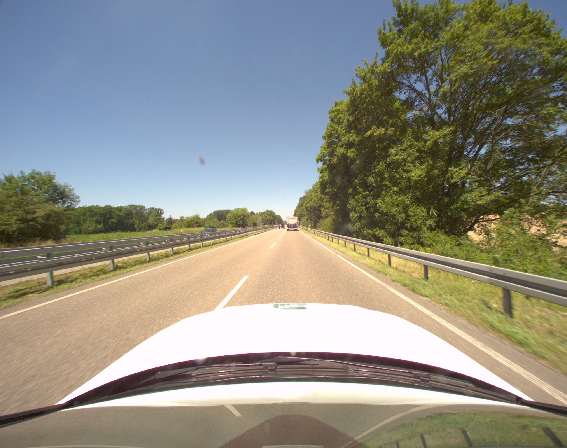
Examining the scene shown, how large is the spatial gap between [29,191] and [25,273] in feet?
85.2

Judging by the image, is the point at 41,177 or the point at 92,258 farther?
the point at 41,177

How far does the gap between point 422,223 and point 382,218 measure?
2.44 metres

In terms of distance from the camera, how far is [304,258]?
9695 mm

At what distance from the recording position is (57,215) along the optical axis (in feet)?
74.6

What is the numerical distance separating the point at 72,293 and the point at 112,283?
1006mm

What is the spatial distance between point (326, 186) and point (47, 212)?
29265 millimetres

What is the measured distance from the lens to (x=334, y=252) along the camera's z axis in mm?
11495

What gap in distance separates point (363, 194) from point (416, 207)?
6531mm

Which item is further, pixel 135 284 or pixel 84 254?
pixel 84 254

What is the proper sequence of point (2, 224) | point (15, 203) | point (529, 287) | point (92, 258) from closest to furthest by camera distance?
1. point (529, 287)
2. point (92, 258)
3. point (2, 224)
4. point (15, 203)

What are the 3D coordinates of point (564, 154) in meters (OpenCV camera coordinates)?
(12.23, -2.95, 9.37)

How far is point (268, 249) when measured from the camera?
13.1 meters

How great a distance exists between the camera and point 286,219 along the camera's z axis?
154 feet

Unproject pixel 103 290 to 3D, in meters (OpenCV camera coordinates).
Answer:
(-4.51, 1.64, 5.21)

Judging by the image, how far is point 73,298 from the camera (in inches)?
183

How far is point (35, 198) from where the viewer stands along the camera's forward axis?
21500 millimetres

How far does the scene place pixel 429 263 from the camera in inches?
200

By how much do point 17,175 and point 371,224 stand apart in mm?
35043

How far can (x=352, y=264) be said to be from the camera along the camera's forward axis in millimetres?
8034

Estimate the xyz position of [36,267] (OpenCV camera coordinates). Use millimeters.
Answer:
(-6355, 1131, 5380)

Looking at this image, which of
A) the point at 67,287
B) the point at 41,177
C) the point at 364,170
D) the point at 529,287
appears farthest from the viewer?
the point at 41,177

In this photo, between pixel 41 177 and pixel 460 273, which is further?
pixel 41 177
